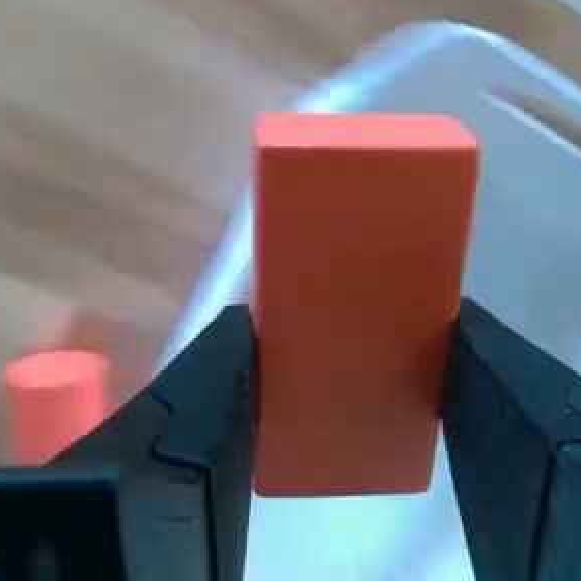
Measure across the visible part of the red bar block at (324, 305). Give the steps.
Physical span: about 2.9 cm
Edges: (249, 304), (458, 307)
Apparent span = sqrt((458 - 249)^2 + (307 - 304)^2) = 209 px
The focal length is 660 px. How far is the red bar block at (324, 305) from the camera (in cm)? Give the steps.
Distance = focal length * physical span / apparent span = 660 * 2.9 / 209 = 9.2 cm
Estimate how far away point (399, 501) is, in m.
0.26
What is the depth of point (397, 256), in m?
0.09
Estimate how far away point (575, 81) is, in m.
0.25
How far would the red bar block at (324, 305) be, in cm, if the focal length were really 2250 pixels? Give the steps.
Distance = focal length * physical span / apparent span = 2250 * 2.9 / 209 = 31.2 cm
